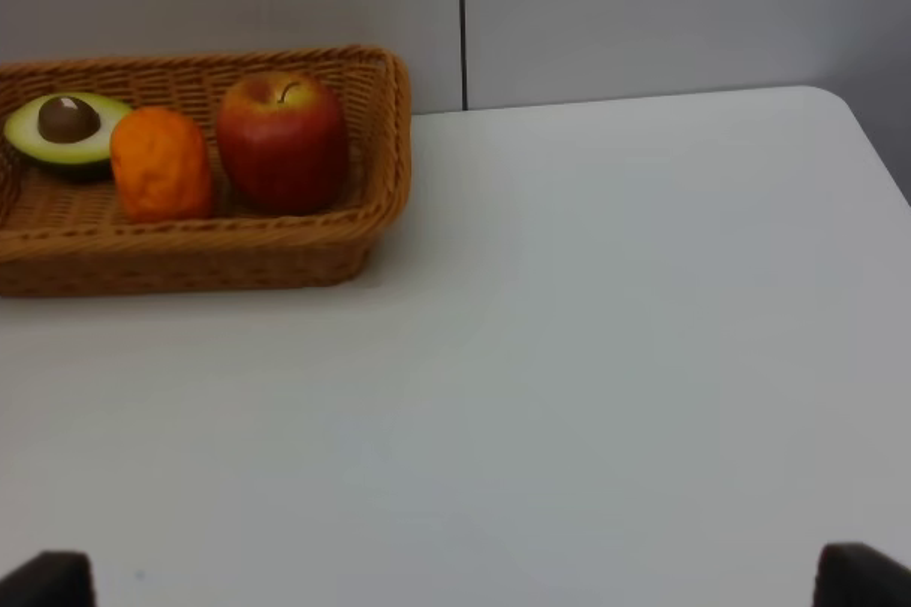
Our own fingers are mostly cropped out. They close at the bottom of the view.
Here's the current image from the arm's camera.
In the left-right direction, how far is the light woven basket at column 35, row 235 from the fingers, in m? 0.219m left
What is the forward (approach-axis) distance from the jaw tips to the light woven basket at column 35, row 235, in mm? around 388mm
